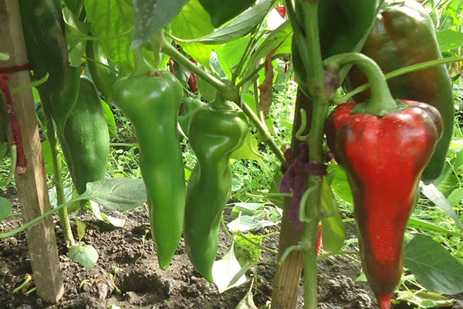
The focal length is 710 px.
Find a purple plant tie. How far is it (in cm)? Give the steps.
Pixel: (299, 179)
Edge pixels: (294, 225), (305, 143)
Size in pixels = sqrt((305 - 294)^2 + (225 - 143)^2) = 83 px
Real size: about 5.7 cm
Distance from the camera = focal length * real size / size in pixels = 710 * 5.7 / 83 = 48.8 cm
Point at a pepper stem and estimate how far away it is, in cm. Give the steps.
Pixel: (376, 82)
Edge pixels: (346, 53), (390, 113)
Size in pixels = sqrt((390 - 346)^2 + (113 - 53)^2) = 74 px
Real size: about 4.5 cm
Distance from the camera = focal length * real size / size in pixels = 710 * 4.5 / 74 = 43.2 cm
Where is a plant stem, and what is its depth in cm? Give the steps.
Pixel: (226, 94)
Edge pixels: (163, 37), (285, 159)
Size in pixels = sqrt((285 - 163)^2 + (159 - 37)^2) = 173 px
Real size: about 12.4 cm
Distance from the camera = focal length * real size / size in pixels = 710 * 12.4 / 173 = 50.9 cm
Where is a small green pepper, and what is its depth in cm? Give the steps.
Pixel: (157, 151)
Edge pixels: (147, 74), (168, 266)
Size in pixels = sqrt((168 - 147)^2 + (266 - 74)^2) = 193 px
Real size: about 13.4 cm
Distance from the camera = focal length * real size / size in pixels = 710 * 13.4 / 193 = 49.3 cm
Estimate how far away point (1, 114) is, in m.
0.56
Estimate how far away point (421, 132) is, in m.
0.42
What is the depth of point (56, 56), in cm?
54.3
